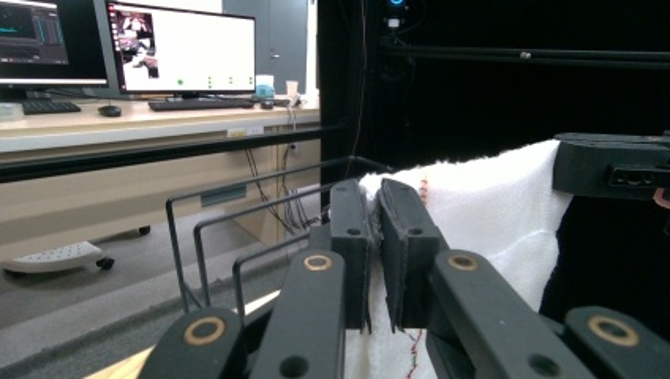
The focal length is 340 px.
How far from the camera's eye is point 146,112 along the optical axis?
1330 millimetres

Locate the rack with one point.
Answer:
[239,213]

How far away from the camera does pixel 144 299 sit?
141.7 cm

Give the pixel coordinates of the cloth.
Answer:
(492, 207)

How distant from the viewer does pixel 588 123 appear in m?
0.963

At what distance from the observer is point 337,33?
130.7 centimetres

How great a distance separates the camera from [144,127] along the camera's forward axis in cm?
119.4

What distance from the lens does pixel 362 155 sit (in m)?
1.501

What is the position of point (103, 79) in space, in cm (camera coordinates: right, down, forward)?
(-96.5, -45.8, 141.5)

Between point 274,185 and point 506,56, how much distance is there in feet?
3.652

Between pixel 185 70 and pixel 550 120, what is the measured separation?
1.473 metres

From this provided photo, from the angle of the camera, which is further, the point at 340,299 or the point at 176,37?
the point at 176,37

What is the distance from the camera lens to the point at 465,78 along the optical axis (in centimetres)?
122.1

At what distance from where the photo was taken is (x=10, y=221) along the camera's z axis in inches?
42.12

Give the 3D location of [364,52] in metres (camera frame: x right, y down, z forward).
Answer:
(0.111, -0.528, 1.320)

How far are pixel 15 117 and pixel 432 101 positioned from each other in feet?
4.651

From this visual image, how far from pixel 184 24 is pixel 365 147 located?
37.84 inches

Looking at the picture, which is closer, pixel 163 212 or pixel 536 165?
pixel 536 165

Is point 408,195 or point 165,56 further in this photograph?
point 165,56
